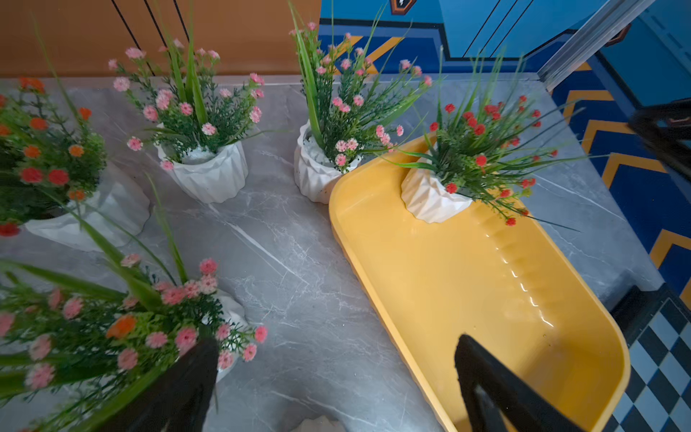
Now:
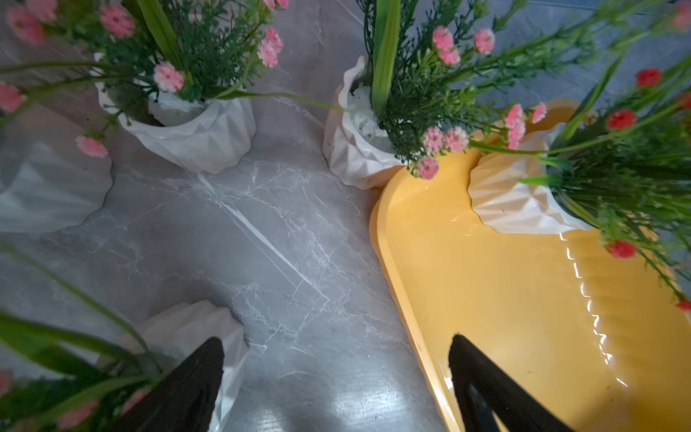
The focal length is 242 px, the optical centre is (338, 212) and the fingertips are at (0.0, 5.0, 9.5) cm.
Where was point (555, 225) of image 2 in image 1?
[450, 203]
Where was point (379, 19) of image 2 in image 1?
[308, 93]
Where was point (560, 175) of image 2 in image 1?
[431, 164]
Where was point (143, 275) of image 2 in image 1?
[169, 277]
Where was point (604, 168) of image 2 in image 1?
[449, 156]
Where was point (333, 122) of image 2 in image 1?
[297, 157]
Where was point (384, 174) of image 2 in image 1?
[332, 183]
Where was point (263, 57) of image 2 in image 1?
[252, 118]
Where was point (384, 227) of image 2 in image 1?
[336, 218]
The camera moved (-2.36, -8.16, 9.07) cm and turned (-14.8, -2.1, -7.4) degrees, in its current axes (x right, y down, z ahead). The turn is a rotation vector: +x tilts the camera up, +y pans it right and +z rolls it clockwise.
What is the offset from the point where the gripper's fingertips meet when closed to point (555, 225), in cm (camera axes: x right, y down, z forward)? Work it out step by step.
Match in image 1: (450, 203)
Lens distortion: small
With the camera's turn undone = (450, 203) rotated by (14.8, 2.1, 7.4) degrees = (470, 154)
Disparity in x = 470 - 555 = -85 px
Pixels from centre = 470 - 338 = 132 px
Depth = (focal length * move right - pixels from centre * move ahead) / disparity = (242 * (-2.36) - 132 * 9.07) / (-85) = (-571.12 - 1197.24) / (-85) = -1768.36 / (-85) = 20.8 cm
Right of the camera = (x - centre x) * depth / focal length = (555 - 338) * 20.8 / 242 = 18.7 cm
Down from the camera = (y - centre y) * depth / focal length = (225 - 212) * 20.8 / 242 = 1.1 cm
From the fingertips = (right, down, depth) - fingertips = (18.7, 1.1, 20.8) - (0.0, 5.0, 9.5) = (18.7, -3.9, 11.3) cm
Would the fingertips close on that exact spot? no
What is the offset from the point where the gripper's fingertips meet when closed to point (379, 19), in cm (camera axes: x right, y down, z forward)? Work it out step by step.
Match in image 1: (308, 93)
Lens distortion: small
With the camera's turn undone = (308, 93) rotated by (14.8, 2.1, 7.4) degrees = (335, -1)
Disparity in x = 335 - 379 = -44 px
Pixels from centre = 335 - 338 = -3 px
Depth = (focal length * move right - pixels from centre * move ahead) / disparity = (242 * (-2.36) - (-3) * 9.07) / (-44) = (-571.12 - (-27.21)) / (-44) = -543.91 / (-44) = 12.4 cm
Right of the camera ~ 2.1 cm
Down from the camera ~ -9.2 cm
From the fingertips = (right, down, depth) - fingertips = (2.1, -9.2, 12.4) - (0.0, 5.0, 9.5) = (2.1, -14.2, 2.9) cm
Would the fingertips close on that exact spot? no
